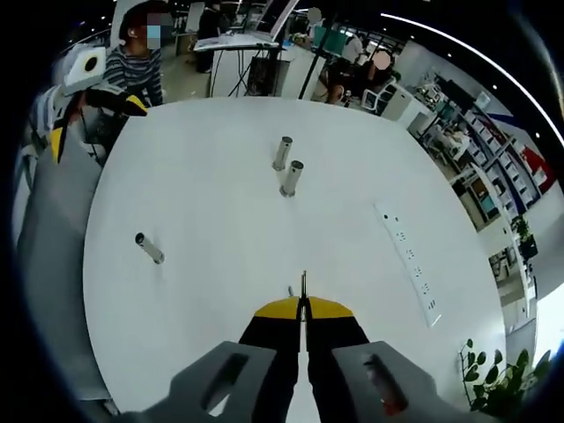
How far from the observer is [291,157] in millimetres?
374

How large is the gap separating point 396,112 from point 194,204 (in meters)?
3.446

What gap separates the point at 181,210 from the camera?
24.7 centimetres

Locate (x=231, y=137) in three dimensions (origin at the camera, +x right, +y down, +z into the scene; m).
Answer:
(-0.136, -0.170, 0.362)

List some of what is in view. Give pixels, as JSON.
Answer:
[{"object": "thin metal cotter pin", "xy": [303, 285]}]

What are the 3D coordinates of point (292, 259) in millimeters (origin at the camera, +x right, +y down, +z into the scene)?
(-3, 61, 259)

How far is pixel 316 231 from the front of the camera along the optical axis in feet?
0.970

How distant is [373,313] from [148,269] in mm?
333

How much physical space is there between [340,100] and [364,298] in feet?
7.349

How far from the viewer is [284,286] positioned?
0.235 metres

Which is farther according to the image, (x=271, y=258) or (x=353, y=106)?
(x=353, y=106)

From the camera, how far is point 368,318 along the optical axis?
23.7 centimetres

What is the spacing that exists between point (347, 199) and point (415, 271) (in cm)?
20.8

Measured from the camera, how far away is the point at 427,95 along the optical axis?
2.639 meters

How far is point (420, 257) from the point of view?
33.4 centimetres

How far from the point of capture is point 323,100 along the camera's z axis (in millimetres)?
1865

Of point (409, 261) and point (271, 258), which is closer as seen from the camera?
point (271, 258)
